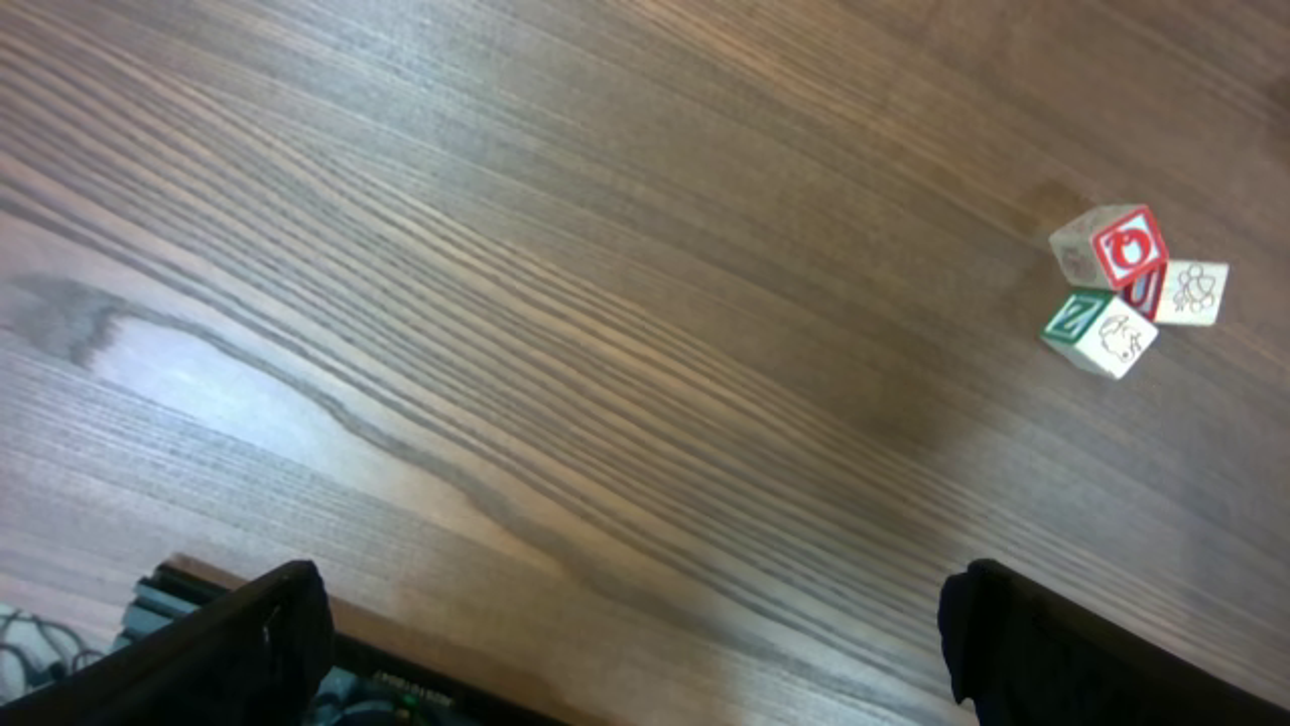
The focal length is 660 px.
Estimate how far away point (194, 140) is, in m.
0.302
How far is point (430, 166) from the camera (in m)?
0.309
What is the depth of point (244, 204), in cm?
30.9
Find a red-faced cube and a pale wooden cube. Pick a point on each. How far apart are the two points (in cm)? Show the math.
Red-faced cube: at (1109, 249), depth ≈ 30.1 cm
Pale wooden cube: at (1099, 333), depth ≈ 30.8 cm
Offset across the image ≈ 3.9 cm
Depth offset = 30.8 - 30.1 = 0.7 cm
Total distance = √(offset across the image² + depth offset²) = √(3.9² + 0.7²) = 4.0 cm
